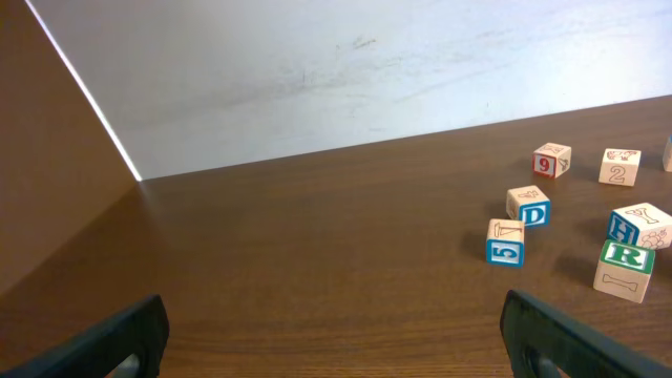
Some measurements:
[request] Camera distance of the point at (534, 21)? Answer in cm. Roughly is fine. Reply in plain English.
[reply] The point at (534, 21) is at a depth of 50 centimetres.
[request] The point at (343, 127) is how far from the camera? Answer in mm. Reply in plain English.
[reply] The point at (343, 127) lies at roughly 615 millimetres from the camera.
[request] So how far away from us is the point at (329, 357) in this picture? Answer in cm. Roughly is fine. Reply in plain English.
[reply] The z-distance from the camera to the point at (329, 357) is 27 centimetres.
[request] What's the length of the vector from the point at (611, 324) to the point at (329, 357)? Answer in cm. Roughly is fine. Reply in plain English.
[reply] The point at (611, 324) and the point at (329, 357) are 21 centimetres apart.
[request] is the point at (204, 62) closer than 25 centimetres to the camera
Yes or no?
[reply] No
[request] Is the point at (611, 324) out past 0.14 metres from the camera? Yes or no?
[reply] Yes
